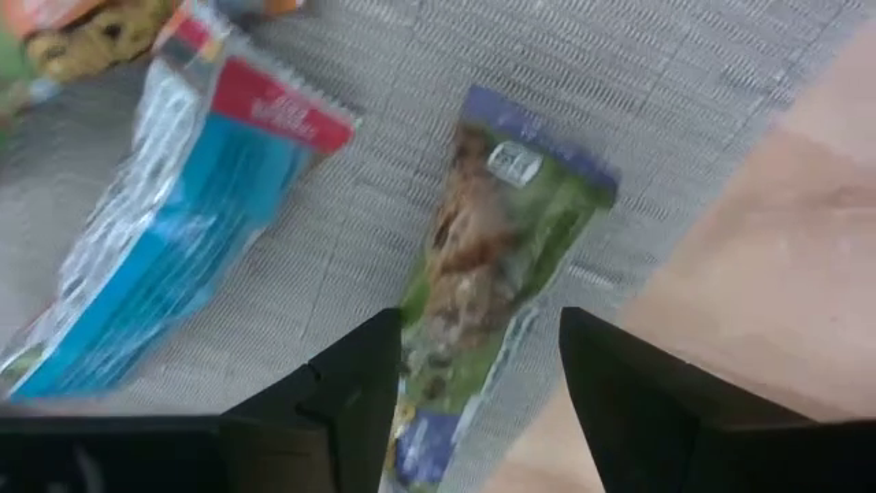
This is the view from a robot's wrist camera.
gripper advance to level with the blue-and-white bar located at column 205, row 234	0.8 cm
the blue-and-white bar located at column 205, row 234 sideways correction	6.8 cm to the left
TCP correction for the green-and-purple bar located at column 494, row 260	0.3 cm to the right, 1.5 cm up
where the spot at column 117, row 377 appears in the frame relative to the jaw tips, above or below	Below
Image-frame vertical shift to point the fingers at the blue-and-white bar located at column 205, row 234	Up
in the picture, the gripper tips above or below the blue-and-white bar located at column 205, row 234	Below
